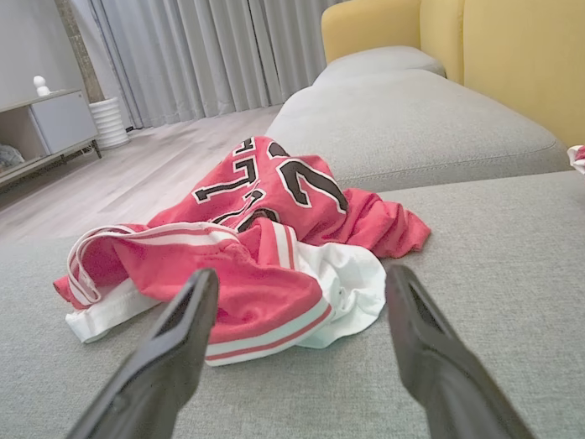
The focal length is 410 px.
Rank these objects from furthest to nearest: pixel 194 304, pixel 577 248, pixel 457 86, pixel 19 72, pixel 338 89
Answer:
pixel 19 72, pixel 338 89, pixel 457 86, pixel 577 248, pixel 194 304

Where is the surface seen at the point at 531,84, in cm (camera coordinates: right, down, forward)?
(48.6, -27.4, 84.5)

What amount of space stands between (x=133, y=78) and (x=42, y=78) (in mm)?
1121

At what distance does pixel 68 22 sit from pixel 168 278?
3.60 metres

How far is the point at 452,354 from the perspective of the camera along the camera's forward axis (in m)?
0.08

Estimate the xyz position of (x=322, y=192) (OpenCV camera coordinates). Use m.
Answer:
(0.022, -0.019, 0.304)

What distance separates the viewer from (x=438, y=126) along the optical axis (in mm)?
720

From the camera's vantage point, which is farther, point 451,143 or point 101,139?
point 101,139

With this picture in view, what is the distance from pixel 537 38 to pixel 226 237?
2.793ft

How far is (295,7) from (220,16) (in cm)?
65.3

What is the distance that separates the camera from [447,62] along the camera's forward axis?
172.9cm

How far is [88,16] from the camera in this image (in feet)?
12.17

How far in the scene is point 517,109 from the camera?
934 millimetres

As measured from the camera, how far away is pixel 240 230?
0.27m

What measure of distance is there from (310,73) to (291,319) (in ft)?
12.26

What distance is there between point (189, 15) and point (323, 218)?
3.90m

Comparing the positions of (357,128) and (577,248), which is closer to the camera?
(577,248)

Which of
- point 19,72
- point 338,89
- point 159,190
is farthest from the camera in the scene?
point 19,72

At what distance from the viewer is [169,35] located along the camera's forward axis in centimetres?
375.4

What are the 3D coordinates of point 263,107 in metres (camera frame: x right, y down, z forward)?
(-0.269, -1.027, 3.865)

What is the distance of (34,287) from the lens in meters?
0.39

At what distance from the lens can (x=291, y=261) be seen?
0.820 ft

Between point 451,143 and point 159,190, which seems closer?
point 451,143
